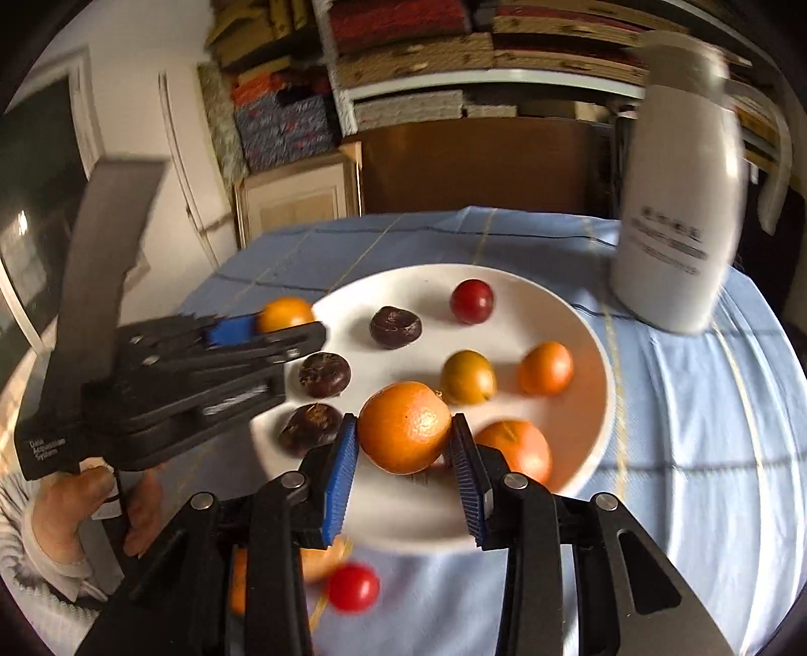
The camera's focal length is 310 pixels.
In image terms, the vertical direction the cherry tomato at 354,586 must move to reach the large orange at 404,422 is up.
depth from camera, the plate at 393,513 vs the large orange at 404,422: farther
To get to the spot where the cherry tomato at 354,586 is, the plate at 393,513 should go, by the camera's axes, 0.02 metres to the left, 0.02 metres down and 0.04 metres back.
